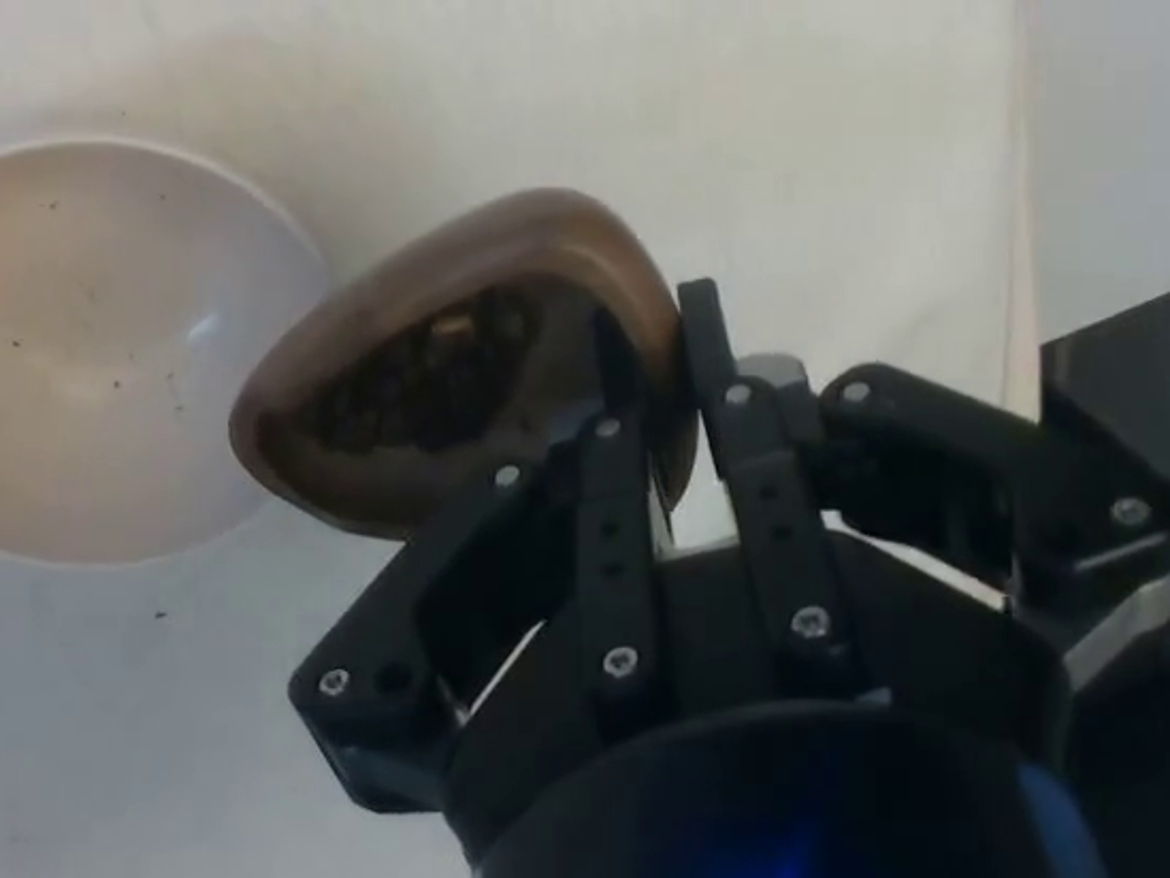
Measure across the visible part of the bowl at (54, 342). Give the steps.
Actual span ≈ 11.9 cm
Opposite edges: (5, 551), (131, 144)
Apparent span = √((131 - 5)² + (551 - 144)²) = 426 px
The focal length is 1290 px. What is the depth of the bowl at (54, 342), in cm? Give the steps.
Depth = focal length · actual span / apparent span = 1290 · 11.9 / 426 = 36.0 cm
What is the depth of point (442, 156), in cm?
36.1
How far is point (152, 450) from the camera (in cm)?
38.2
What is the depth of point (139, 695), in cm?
44.1
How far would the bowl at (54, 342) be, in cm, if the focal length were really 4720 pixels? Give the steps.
Depth = focal length · actual span / apparent span = 4720 · 11.9 / 426 = 131.8 cm
